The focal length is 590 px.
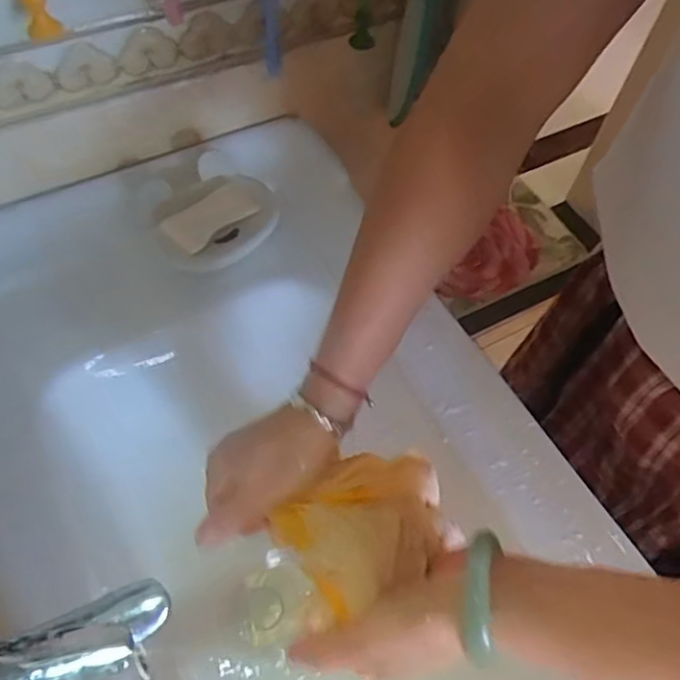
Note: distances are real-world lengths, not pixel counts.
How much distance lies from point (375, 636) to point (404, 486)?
3.65 inches

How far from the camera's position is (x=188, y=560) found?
1.706 feet

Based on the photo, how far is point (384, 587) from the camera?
0.33m

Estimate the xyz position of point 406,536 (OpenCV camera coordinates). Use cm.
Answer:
(3.9, 11.6, 35.0)

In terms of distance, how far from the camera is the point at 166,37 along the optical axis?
0.50 metres

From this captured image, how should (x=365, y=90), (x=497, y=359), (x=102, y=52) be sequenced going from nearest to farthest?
(x=102, y=52), (x=365, y=90), (x=497, y=359)

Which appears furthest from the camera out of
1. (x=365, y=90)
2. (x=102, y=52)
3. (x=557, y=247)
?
(x=557, y=247)

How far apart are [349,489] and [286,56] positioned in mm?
420

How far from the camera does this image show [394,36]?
0.61m

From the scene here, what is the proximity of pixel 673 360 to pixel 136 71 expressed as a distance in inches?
18.60

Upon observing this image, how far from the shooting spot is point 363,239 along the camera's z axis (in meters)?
0.36

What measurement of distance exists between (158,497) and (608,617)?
366mm

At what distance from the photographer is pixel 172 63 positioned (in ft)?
1.71

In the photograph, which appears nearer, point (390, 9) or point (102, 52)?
point (102, 52)

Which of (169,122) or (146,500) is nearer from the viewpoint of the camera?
(146,500)

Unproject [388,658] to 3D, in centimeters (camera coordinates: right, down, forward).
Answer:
(2.5, 16.3, 30.5)

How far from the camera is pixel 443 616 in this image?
304 mm

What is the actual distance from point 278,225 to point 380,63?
0.23m

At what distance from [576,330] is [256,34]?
0.40 m

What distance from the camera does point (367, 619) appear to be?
32.2cm

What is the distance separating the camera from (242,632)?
511mm

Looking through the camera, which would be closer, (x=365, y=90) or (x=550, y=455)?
(x=550, y=455)

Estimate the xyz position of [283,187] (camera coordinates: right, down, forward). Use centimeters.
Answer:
(-5.6, -15.2, 58.8)
